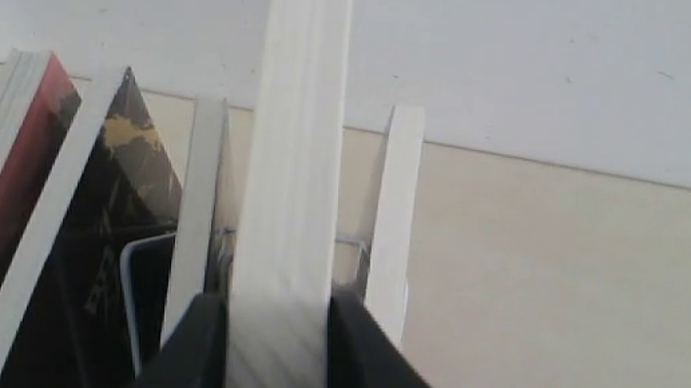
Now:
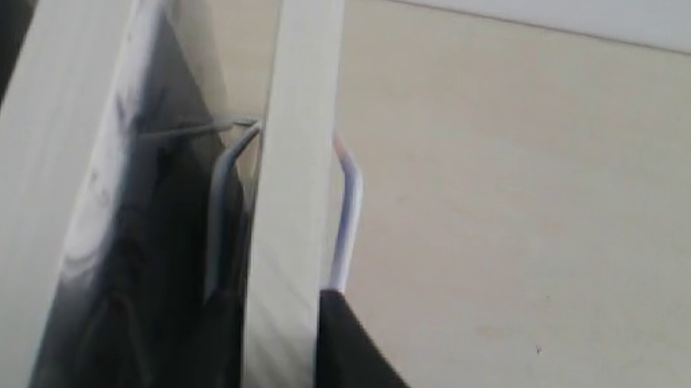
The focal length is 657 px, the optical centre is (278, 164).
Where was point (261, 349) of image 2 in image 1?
moved
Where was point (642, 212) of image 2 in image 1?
[630, 312]
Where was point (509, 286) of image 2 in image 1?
[524, 372]
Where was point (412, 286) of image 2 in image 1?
[445, 371]
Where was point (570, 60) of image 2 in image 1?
[565, 189]
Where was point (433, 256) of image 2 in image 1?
[462, 346]
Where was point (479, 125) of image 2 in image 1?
[494, 240]
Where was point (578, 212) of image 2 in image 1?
[577, 311]
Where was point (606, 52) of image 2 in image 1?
[594, 183]
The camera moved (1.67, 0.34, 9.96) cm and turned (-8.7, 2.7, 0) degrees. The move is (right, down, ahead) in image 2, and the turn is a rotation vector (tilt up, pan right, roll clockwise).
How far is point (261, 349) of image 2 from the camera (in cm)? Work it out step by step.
In image 1: it moved, so can't triangulate
Depth by eye ≈ 9.5 cm
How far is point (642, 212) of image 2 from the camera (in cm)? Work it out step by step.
In image 1: (630, 312)
Lens distortion: small
Corrected for the turn = (630, 312) rotated by (8.7, -2.7, 0) degrees = (584, 208)
Parallax in x = 584 - 642 = -58 px
Pixels from centre = 584 - 278 = 306 px
Depth = (focal length · move right - pixels from centre · move ahead) / parallax = (657 · 1.67 - 306 · 9.96) / (-58) = (1097.19 - 3047.76) / (-58) = -1950.57 / (-58) = 33.6 cm
